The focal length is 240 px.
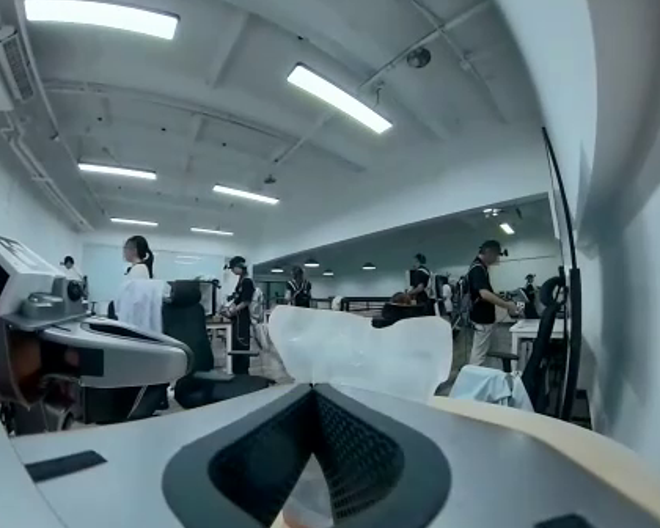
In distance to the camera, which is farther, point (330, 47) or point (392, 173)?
point (392, 173)

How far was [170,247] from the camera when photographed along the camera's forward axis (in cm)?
486.1

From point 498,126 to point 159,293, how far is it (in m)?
4.067

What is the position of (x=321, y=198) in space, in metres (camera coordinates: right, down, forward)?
(-0.193, -1.494, 5.293)

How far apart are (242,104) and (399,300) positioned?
2980 mm

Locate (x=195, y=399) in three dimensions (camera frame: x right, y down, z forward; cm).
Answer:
(-79.8, 82.0, 117.9)

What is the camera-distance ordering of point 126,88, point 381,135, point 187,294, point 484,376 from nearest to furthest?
point 484,376 < point 187,294 < point 126,88 < point 381,135

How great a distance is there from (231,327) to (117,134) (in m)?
3.751

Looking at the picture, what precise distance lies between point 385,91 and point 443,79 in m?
0.663

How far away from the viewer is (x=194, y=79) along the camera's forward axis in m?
2.060

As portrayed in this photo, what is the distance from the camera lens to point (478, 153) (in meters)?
2.712

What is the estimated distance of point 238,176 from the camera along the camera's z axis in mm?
4694

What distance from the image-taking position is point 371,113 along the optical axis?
213.7 centimetres

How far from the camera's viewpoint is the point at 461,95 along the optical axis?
2.249m

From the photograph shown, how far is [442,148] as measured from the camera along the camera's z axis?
313.3 cm

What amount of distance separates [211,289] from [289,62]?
9.603ft

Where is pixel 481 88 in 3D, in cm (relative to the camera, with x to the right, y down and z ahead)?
(174.7, -198.7, 208.4)

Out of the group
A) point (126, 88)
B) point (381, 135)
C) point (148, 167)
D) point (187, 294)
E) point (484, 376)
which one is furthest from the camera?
point (148, 167)

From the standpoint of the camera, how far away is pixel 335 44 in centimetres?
166.4

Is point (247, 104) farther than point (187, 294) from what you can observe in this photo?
Yes

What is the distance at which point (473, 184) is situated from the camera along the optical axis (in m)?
2.764

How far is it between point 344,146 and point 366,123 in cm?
141.3

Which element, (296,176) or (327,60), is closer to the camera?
(327,60)
